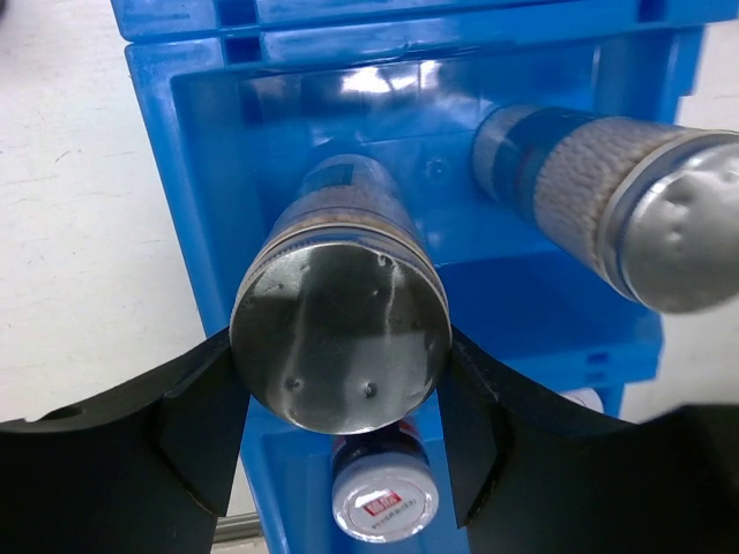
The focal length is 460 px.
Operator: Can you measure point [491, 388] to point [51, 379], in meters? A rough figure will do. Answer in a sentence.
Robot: The segment joining point [491, 388] and point [51, 379] has a length of 0.33 meters.
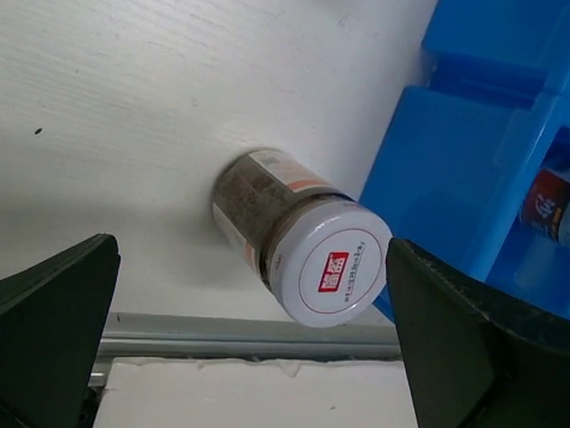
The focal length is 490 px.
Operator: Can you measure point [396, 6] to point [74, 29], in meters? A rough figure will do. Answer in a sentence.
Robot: The segment joining point [396, 6] and point [74, 29] has a length of 0.18 meters.
